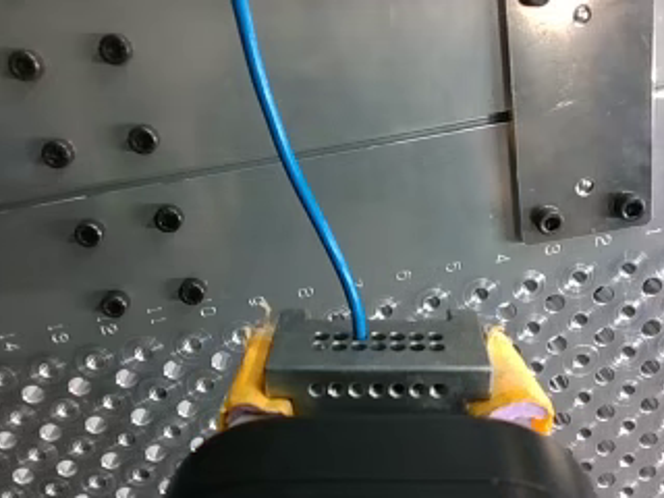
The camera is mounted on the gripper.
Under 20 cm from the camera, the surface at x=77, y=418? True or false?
False.
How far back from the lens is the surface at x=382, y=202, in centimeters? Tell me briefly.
About 23.7 cm.
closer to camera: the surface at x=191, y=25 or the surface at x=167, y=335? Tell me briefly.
Closer: the surface at x=191, y=25
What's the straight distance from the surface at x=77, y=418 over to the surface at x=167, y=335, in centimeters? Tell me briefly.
Roughly 5.7 cm.
